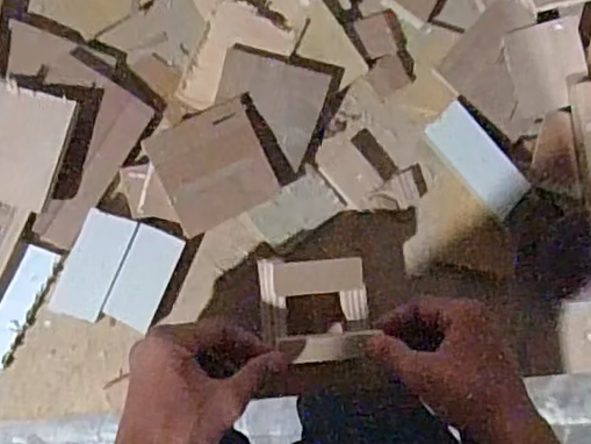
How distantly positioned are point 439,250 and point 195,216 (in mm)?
204

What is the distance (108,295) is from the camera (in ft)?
1.730

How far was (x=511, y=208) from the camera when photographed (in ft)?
1.817

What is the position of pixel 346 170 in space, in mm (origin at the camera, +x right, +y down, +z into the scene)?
(42, -43, 564)

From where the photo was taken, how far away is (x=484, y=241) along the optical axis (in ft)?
1.837

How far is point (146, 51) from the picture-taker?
1.807 feet

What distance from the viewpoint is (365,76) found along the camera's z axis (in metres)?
0.560

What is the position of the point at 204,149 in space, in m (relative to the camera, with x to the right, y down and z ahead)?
(-0.069, -0.055, 0.521)

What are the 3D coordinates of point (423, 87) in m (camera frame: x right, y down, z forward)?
(0.106, -0.111, 0.567)

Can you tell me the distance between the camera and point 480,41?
0.558 metres

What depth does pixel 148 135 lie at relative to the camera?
1.748 feet

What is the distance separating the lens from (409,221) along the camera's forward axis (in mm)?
572

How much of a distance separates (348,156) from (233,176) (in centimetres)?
10.0

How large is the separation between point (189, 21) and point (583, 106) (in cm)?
32.4

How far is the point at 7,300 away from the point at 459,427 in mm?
348

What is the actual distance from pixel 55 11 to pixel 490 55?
0.349m

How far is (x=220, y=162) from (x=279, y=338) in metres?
0.142

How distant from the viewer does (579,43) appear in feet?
1.829
